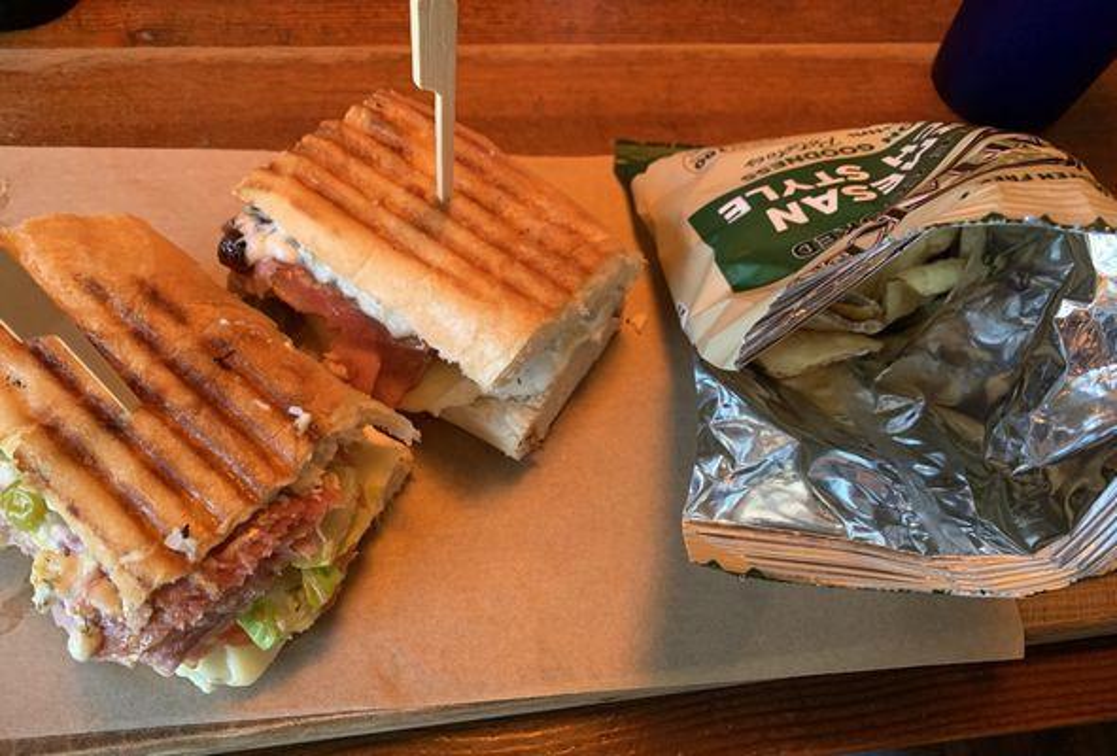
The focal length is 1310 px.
Operator: What's the range from the camera to the panini sandwich at [431, 271]?
(A) 39.4 cm
(B) 24.6 cm
Robot: (A)
Operator: Report the depth value at the spot at pixel [817, 494].
(A) 20.0 cm
(B) 36.9 cm
Robot: (B)
Operator: Distance of the spot at pixel [346, 157] from the lens?
(A) 41.5 cm
(B) 87.2 cm
Robot: (A)
Operator: farther from camera: the spot at pixel [566, 19] than the spot at pixel [424, 507]?
(A) No
(B) Yes
Robot: (B)
Operator: From the spot at pixel [566, 19], how far is the panini sandwich at [431, 271]?
(A) 10.1 cm
(B) 5.6 cm
(C) 18.1 cm
Robot: (C)
Operator: Work out how far the potato chip at [813, 352] is from the camera's viewpoint.
(A) 64.0 cm
(B) 24.0 cm
(C) 14.7 cm
(D) 39.1 cm
Robot: (D)
Operator: Calculate the distance from the spot at pixel [424, 507] to the potato chip at [813, 352].
(A) 6.3 cm
(B) 9.0 cm
(C) 12.7 cm
Robot: (C)
Operator: Please give distance of the spot at pixel [817, 494] from the spot at pixel [346, 157].
(A) 11.6 cm
(B) 18.0 cm
Robot: (B)
